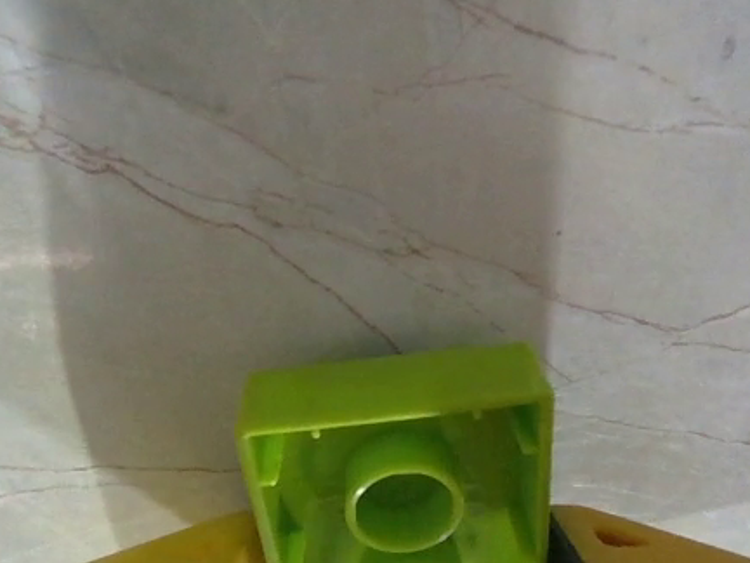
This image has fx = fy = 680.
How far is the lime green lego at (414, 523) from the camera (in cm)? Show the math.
Actual span ≈ 3.3 cm
Opposite edges: (257, 523), (546, 523)
Span in pixels = 546 − 257 = 289 px
Depth = focal length × actual span / span in pixels = 680 × 3.3 / 289 = 7.8 cm
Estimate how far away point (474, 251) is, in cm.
7.5
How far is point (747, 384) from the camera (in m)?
0.087
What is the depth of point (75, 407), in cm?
8.1
